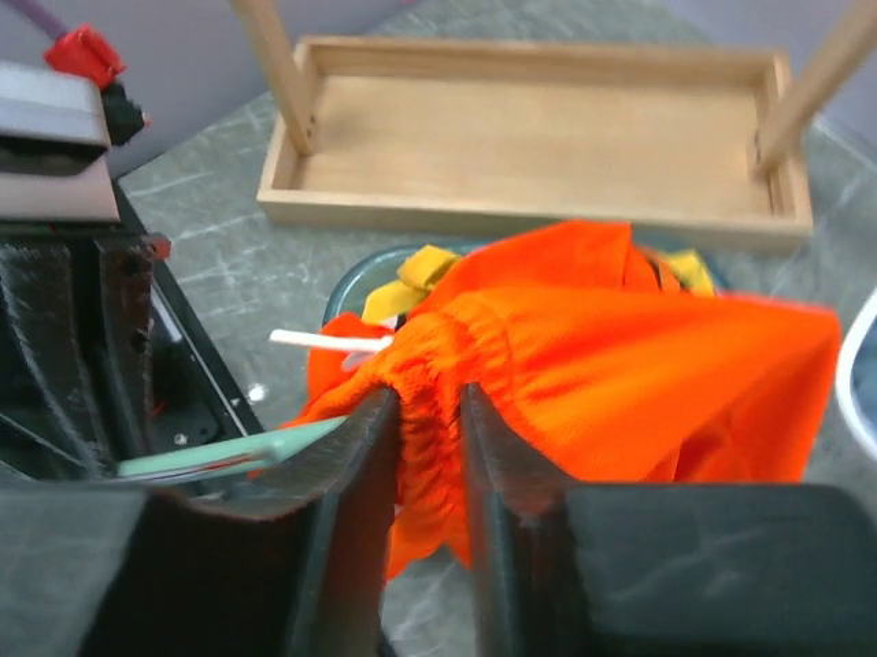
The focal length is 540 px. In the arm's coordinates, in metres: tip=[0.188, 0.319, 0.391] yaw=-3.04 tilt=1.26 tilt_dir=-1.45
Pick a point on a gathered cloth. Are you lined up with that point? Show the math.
Gathered cloth: at (430, 412)
Spot straight below the gripper: (429, 392)
Gap right in the picture ≈ 0.000 m
Gap up in the picture ≈ -0.005 m
Picture right, in the arm's axes = (cos(yaw), sin(yaw)) = (cos(-3.04), sin(-3.04)) = (-0.995, -0.101)
Picture up, in the arm's axes = (-sin(yaw), cos(yaw)) = (0.101, -0.995)
Move = gap right × picture right + gap up × picture up = 0.000 × (-0.995, -0.101) + (-0.005) × (0.101, -0.995) = (-0.001, 0.005) m
Target = tip + move = (0.188, 0.319) + (-0.001, 0.005) = (0.187, 0.324) m
Length of the move = √((-0.001)² + 0.005²) = 0.005 m
Lined up (within 0.02 m)? 0.005 < 0.02, so yes
